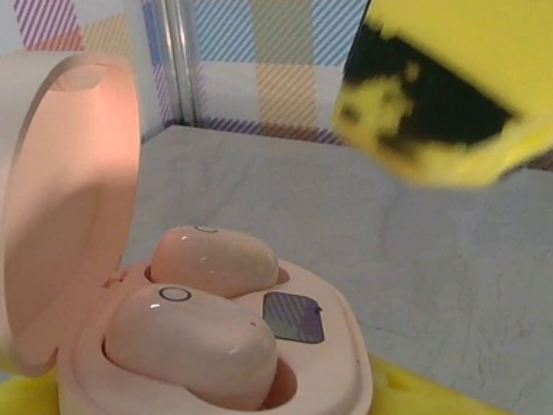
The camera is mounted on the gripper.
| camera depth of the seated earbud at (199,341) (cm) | 6.3 |
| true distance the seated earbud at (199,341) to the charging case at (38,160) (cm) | 3.4 |
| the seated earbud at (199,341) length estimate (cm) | 2.0 |
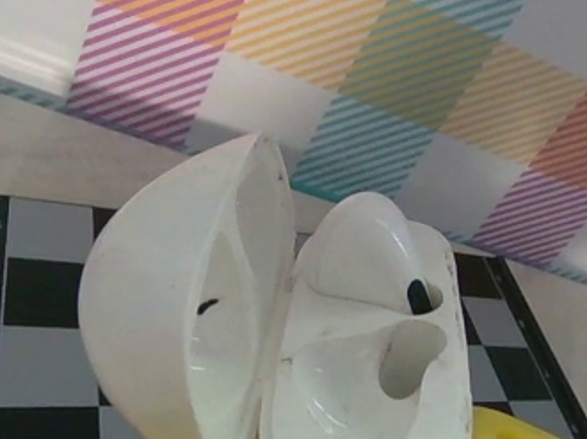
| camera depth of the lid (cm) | 5.9 |
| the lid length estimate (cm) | 3.2 |
